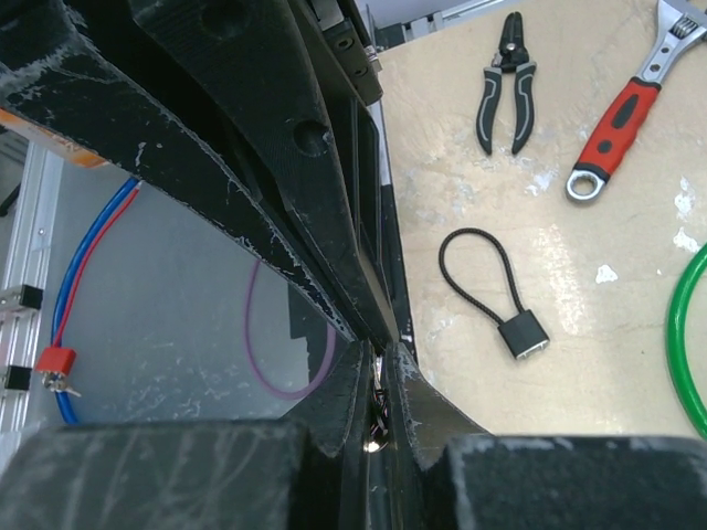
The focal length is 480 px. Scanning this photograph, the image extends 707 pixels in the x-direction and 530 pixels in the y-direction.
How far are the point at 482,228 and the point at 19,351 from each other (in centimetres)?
61.4

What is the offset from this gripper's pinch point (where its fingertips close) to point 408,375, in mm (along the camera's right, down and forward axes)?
(4, -3, -40)

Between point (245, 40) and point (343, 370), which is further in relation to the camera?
point (343, 370)

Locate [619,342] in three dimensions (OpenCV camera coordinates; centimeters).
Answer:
(22.1, 6.5, 38.2)

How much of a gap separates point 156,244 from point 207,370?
0.190 metres

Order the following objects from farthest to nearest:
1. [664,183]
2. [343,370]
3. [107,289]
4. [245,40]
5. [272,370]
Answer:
[107,289] > [272,370] > [664,183] > [343,370] > [245,40]

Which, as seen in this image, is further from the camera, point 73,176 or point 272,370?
point 73,176

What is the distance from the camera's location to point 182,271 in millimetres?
590

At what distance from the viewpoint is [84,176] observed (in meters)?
0.724

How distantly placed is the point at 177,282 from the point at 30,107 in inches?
20.62

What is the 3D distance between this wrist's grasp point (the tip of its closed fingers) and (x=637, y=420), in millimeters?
316

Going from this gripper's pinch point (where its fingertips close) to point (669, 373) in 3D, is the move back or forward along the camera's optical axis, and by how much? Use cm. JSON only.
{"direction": "forward", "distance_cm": 21.2}

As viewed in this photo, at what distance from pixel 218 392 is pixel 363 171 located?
42.0cm

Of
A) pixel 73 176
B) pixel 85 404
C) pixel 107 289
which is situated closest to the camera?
pixel 85 404

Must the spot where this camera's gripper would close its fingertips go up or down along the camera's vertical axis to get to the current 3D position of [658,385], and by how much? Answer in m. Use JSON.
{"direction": "down", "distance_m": 0.068}

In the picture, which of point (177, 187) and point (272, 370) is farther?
point (272, 370)

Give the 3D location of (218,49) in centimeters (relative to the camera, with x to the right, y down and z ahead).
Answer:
(-2.4, -3.8, 8.6)

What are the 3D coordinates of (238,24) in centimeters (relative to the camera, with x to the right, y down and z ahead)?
(-2.0, -4.2, 8.5)

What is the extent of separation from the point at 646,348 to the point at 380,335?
12.76 inches

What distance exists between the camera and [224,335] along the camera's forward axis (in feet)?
1.758

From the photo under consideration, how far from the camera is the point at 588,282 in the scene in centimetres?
40.7

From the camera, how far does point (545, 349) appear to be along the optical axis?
404 millimetres

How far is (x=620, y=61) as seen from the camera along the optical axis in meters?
0.460

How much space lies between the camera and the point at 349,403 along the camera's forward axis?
0.091 meters

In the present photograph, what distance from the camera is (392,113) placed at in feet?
1.810

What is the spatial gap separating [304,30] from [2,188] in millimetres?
2744

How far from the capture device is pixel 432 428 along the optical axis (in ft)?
0.254
